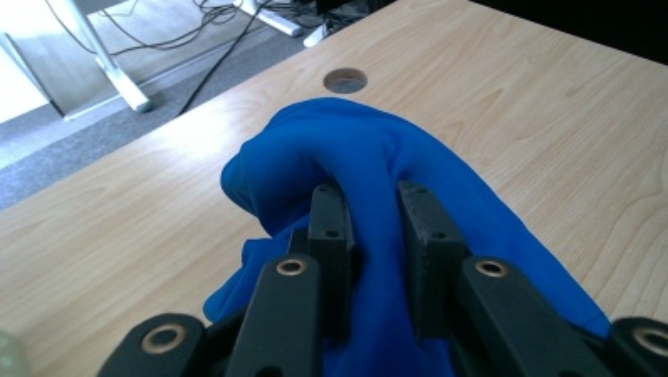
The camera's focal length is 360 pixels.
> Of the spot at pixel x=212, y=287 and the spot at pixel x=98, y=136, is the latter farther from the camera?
Yes
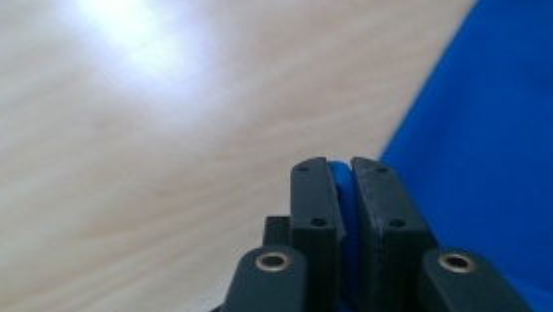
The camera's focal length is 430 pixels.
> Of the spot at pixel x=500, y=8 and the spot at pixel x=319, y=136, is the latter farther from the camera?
No
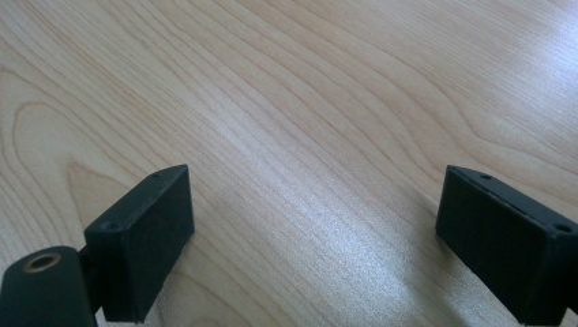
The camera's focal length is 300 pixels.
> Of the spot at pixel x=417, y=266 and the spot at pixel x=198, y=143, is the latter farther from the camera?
Yes
